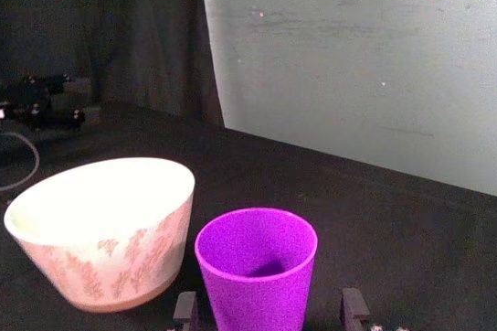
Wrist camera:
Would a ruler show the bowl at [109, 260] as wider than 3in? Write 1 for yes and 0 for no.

1

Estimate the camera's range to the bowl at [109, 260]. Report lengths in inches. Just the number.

8.6

